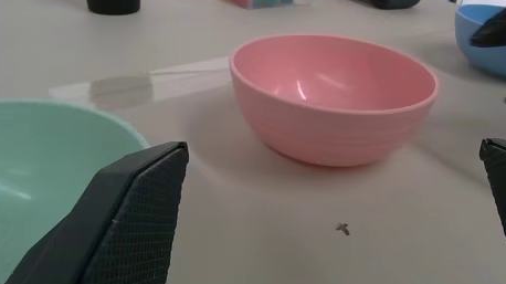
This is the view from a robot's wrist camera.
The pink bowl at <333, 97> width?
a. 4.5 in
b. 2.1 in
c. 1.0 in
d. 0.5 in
a. 4.5 in

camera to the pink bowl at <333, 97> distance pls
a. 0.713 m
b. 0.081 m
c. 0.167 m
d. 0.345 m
d. 0.345 m

